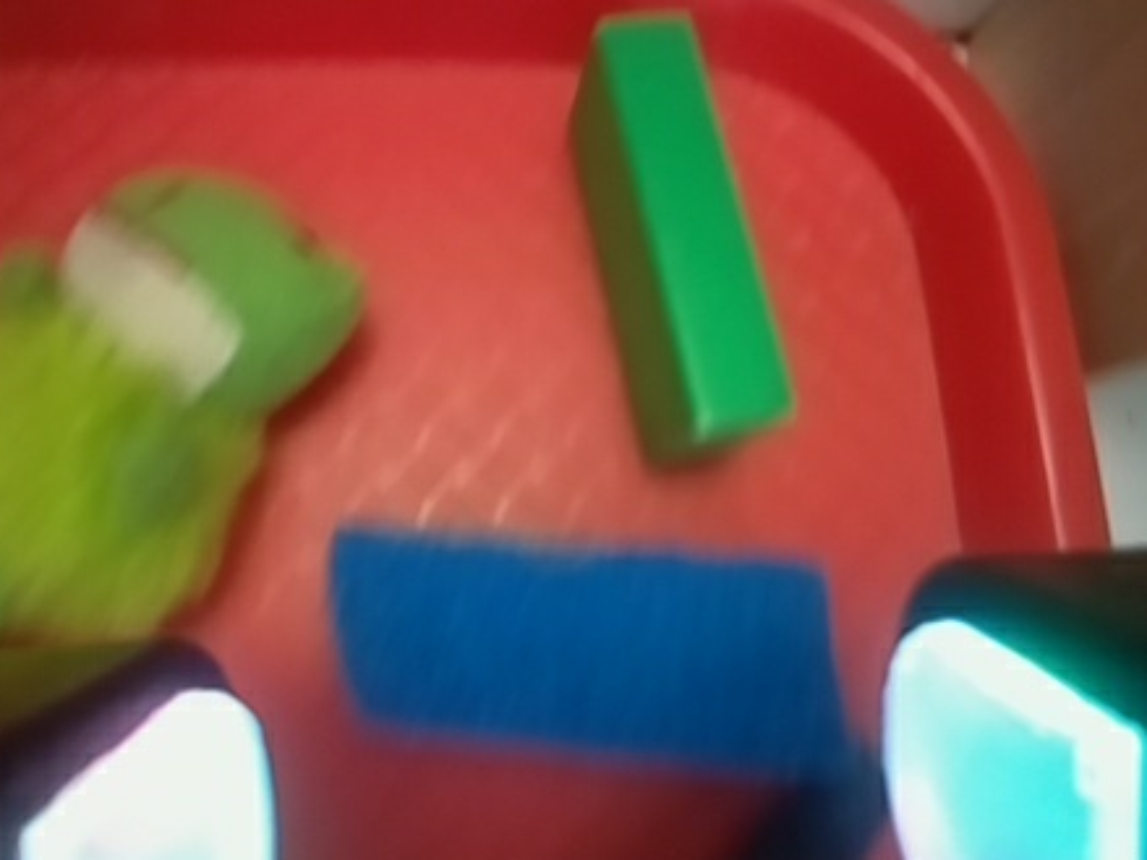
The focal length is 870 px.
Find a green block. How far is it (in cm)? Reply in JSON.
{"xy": [701, 351], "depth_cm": 11.2}
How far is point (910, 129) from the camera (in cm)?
15.2
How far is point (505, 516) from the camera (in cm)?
13.3
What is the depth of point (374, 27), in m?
0.140
